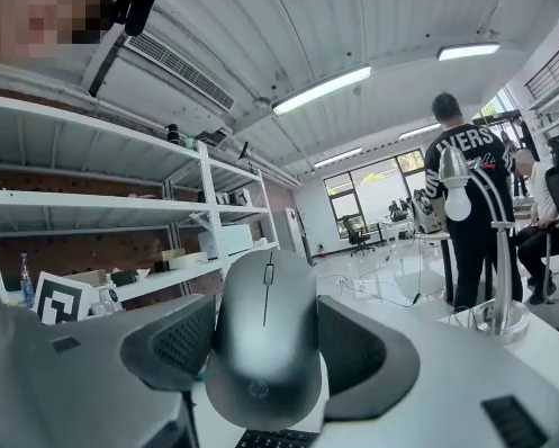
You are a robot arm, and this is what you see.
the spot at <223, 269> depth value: 1.16 m
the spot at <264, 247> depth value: 1.84 m
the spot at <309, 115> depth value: 2.56 m
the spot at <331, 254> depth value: 5.26 m
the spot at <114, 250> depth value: 0.96 m
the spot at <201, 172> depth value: 1.21 m
